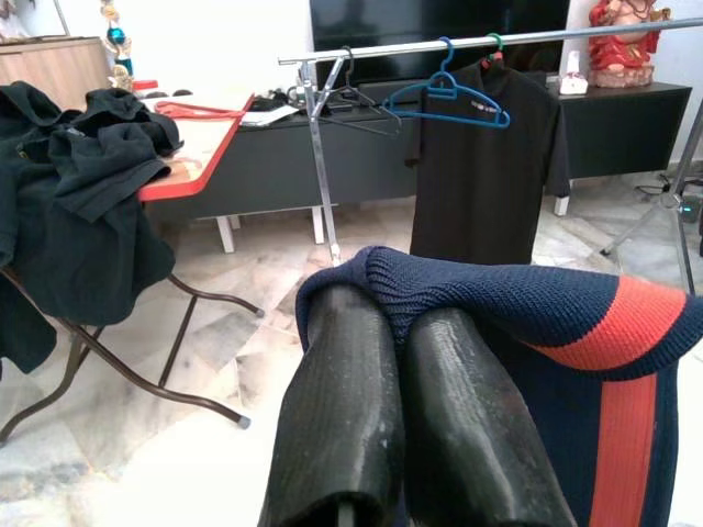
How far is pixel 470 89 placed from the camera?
103.7 centimetres

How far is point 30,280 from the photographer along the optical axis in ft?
1.96

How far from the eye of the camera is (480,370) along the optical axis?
0.211 feet

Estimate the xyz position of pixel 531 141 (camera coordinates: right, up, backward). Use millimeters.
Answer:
(402, 283, -1011)

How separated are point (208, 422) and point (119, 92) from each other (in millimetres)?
795

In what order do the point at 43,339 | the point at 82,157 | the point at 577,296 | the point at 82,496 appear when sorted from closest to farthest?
the point at 577,296, the point at 82,157, the point at 43,339, the point at 82,496

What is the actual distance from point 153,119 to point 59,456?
0.88 m

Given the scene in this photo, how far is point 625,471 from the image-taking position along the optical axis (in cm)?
11.5

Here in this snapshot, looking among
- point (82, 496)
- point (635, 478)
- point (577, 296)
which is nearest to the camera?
point (577, 296)

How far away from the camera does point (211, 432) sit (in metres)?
1.10

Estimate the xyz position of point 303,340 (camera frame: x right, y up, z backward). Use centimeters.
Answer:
(-1.2, -1.7, -10.2)

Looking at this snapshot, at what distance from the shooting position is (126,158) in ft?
1.89

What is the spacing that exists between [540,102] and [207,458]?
110.2cm

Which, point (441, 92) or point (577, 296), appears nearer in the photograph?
point (577, 296)

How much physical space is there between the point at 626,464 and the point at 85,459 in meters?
1.25

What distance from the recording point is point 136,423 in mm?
1142

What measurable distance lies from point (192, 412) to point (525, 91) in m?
1.12

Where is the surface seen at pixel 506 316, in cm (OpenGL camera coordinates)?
(2.7, -0.9, -8.0)

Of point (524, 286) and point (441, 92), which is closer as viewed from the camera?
point (524, 286)

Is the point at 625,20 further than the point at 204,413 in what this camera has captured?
Yes

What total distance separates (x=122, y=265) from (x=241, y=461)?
0.62 metres

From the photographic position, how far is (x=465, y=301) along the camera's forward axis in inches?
3.11

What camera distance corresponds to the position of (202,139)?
0.79 metres
